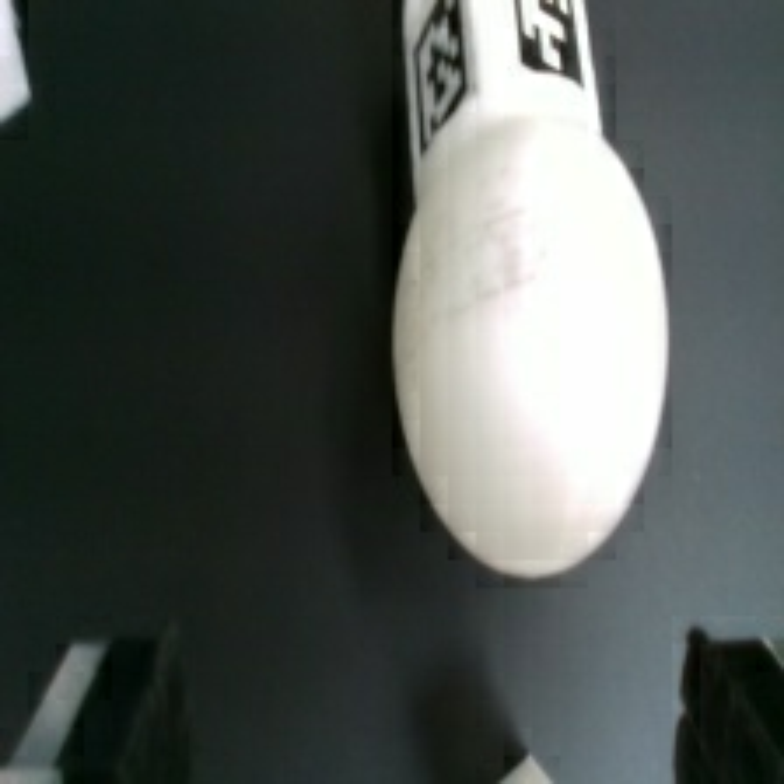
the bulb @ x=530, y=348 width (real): 5 cm.
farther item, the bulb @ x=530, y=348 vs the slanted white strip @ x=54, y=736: The bulb.
